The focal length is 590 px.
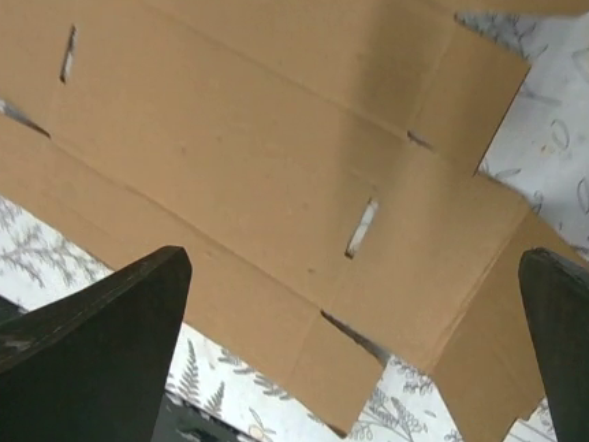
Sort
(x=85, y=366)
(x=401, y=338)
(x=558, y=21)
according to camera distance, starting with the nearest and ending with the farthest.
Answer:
(x=85, y=366) → (x=558, y=21) → (x=401, y=338)

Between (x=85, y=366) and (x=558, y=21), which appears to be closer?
(x=85, y=366)

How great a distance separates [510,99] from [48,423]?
18.2cm

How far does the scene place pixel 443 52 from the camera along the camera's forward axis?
0.715 feet

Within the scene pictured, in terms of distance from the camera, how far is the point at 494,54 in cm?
20.8

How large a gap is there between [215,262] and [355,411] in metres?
0.097

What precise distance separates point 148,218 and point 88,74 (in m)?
0.078

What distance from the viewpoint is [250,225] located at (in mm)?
282

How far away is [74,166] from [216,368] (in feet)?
0.427

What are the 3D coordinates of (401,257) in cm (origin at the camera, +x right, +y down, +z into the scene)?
(4.6, 1.6, 25.0)

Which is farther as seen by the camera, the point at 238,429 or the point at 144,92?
the point at 238,429

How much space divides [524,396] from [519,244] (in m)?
0.056

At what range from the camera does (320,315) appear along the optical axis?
10.84 inches

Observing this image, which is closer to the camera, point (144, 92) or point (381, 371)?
point (381, 371)

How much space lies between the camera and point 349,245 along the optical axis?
26.0cm

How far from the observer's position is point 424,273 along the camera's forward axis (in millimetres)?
247

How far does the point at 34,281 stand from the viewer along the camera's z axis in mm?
366

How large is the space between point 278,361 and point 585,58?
193 mm

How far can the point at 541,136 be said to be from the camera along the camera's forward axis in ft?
0.692

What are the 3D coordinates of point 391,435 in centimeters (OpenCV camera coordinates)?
(4.6, 9.9, 27.6)

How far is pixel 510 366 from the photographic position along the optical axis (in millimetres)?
210

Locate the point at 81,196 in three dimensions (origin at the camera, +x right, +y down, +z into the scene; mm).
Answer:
(-112, -14, 327)

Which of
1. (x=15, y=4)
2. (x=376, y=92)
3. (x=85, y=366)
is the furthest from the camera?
(x=15, y=4)
